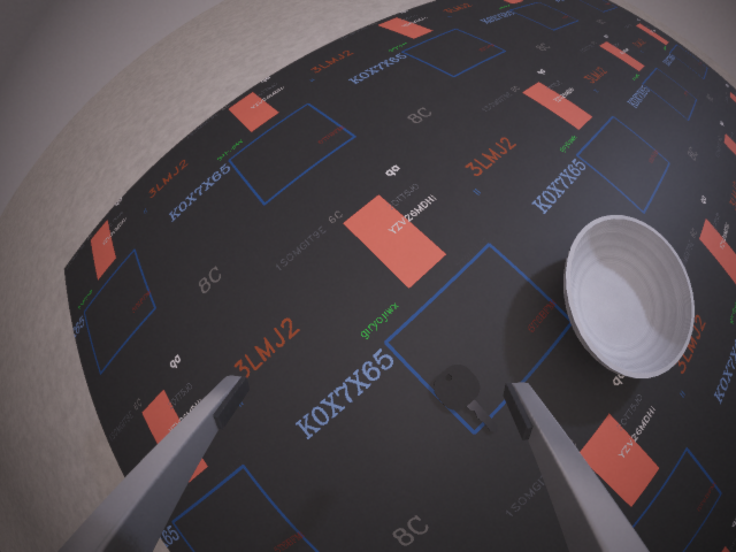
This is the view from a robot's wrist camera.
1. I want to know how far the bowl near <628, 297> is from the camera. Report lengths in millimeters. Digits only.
172
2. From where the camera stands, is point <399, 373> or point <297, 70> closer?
point <399, 373>
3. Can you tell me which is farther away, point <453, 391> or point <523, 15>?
point <523, 15>
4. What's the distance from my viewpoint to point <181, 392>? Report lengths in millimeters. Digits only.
203
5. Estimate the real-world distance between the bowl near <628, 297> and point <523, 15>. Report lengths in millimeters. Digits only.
434
